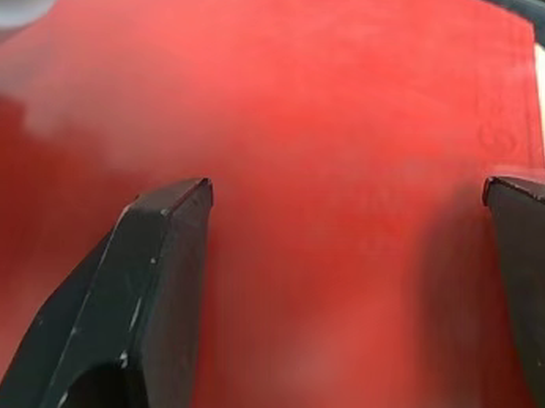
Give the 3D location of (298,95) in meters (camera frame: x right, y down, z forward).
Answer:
(0.005, -0.022, 0.125)

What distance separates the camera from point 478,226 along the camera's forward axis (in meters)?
0.105

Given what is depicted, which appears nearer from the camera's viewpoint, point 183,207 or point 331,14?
point 183,207

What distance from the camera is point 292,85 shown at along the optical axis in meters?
0.127

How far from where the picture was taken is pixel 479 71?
124mm

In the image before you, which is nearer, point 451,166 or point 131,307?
point 131,307

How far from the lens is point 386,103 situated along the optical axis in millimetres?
123

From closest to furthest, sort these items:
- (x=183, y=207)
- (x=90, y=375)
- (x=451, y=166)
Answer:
1. (x=90, y=375)
2. (x=183, y=207)
3. (x=451, y=166)

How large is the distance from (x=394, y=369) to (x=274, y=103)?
0.058 meters

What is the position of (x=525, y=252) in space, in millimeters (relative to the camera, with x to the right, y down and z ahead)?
(35, 7, 85)

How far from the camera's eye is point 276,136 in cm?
12.1

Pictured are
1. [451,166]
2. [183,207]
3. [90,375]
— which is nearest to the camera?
[90,375]

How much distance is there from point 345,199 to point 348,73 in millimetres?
31

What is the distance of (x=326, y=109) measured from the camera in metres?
0.123

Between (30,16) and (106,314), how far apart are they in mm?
48

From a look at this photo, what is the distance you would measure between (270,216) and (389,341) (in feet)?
0.098

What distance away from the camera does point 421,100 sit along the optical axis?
12.2cm

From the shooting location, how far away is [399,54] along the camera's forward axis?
0.129 meters

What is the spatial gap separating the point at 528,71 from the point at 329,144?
0.044 m

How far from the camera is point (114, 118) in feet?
0.410

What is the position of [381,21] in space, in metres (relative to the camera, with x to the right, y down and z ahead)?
(0.025, -0.041, 0.134)

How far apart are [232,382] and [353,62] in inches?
2.74

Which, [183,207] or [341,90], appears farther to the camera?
[341,90]
